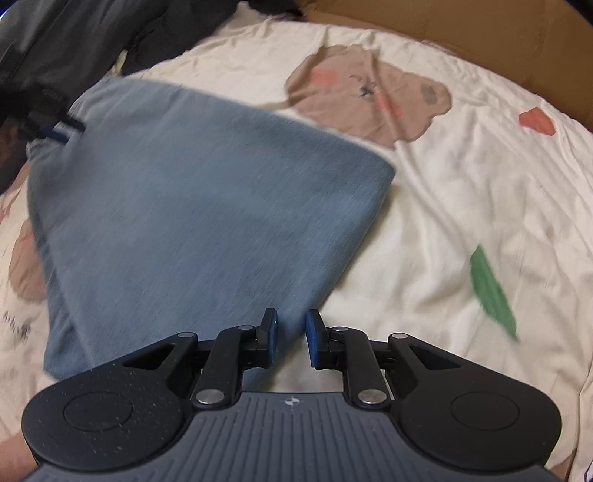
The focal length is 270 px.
Looking at this photo, would you say the spot at [433, 338] is nearer to the camera than the spot at [217, 377]?
A) Yes
B) No
Answer: B) No
Looking at this photo, would you say the spot at [219, 295] is nearer to the camera than the spot at [159, 112]?
A) No
B) Yes
Answer: B) Yes
Looking at this photo, would you say the spot at [237, 96] is nearer to the camera than the spot at [344, 160]?
A) Yes
B) No
Answer: B) No
